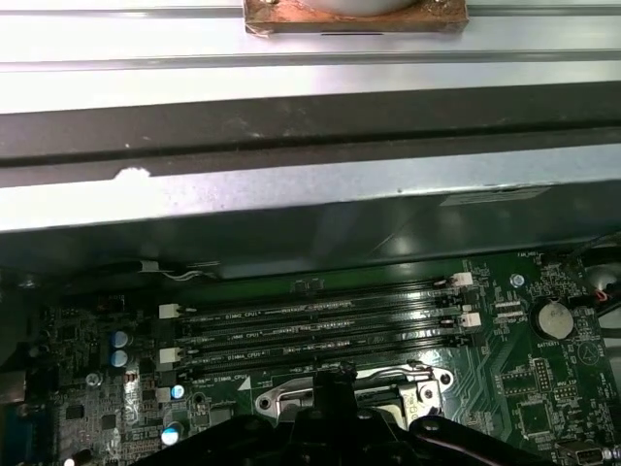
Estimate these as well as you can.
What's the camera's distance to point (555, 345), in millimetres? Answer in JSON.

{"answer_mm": 213}

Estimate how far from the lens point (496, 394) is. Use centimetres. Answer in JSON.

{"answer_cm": 20.4}

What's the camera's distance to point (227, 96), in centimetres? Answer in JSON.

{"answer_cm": 24.8}

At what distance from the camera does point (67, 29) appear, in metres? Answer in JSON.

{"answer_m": 0.250}

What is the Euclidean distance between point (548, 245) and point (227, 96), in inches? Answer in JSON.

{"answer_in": 8.4}

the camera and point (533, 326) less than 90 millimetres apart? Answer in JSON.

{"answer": false}

